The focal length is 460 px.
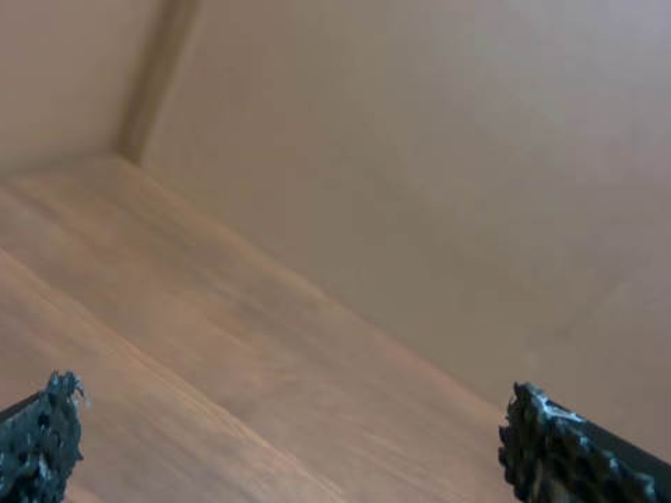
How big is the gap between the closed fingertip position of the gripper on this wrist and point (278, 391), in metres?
0.52

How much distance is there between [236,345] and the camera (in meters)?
0.62

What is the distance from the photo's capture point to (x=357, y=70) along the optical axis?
0.73 m

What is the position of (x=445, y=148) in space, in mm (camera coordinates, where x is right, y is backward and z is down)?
(174, -742, -164)

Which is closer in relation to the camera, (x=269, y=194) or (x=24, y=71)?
(x=24, y=71)

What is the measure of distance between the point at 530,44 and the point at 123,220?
0.67 m

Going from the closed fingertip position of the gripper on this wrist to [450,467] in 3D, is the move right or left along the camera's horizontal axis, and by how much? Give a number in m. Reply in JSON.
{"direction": "right", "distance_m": 0.171}

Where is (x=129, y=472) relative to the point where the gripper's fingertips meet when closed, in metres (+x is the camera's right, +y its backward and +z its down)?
(-0.183, -0.311, 0.173)

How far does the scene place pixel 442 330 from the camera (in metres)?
0.84

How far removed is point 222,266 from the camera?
29.74 inches

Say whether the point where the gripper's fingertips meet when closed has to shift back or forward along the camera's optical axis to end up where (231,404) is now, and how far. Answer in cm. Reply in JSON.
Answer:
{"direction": "forward", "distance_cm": 43.9}

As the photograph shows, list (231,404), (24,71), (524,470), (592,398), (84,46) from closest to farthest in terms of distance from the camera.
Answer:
(524,470), (231,404), (24,71), (84,46), (592,398)

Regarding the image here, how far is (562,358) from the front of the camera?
2.640 feet

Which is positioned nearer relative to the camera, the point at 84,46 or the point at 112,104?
the point at 84,46

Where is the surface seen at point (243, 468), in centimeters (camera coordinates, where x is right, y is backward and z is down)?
(-9.8, -47.4, 23.1)

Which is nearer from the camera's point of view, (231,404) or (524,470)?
(524,470)

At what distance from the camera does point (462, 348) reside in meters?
0.84

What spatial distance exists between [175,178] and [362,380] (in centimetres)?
52.1

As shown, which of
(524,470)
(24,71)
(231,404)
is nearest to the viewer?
(524,470)

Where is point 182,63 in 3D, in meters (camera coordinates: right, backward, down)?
(-0.276, -0.797, -0.340)

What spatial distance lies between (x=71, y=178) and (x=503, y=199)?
711 millimetres

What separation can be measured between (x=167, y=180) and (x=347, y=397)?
542 millimetres

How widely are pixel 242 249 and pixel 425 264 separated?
1.081 ft

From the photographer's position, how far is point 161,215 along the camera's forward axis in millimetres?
777

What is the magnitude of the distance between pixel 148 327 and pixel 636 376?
77.4cm

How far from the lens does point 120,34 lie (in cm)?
73.7

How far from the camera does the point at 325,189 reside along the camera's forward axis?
0.81m
